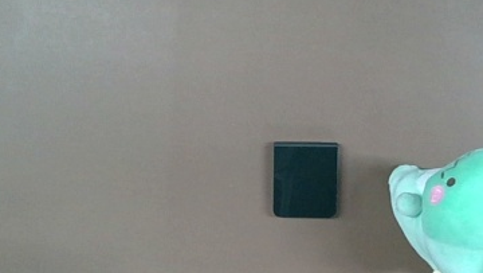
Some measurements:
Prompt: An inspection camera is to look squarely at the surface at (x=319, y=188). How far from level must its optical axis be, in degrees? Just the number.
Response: 87

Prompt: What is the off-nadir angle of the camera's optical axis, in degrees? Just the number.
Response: 7

